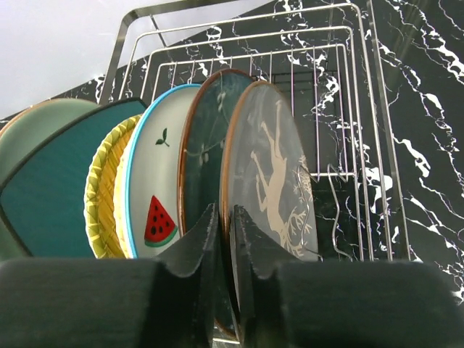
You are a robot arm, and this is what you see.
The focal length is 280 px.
1. How far across, left or right, is the plate at pixel column 150, row 204 from the jaws, in centimetres?
5.2 centimeters left to line up with the plate at pixel column 150, row 204.
2. Which way must you shift to be aligned with the gold deer: left or right?
Easy: right.
3. How far must I push the gripper forward so the fingertips line up with the gold deer, in centimetres?
Around 5.4 centimeters to go.
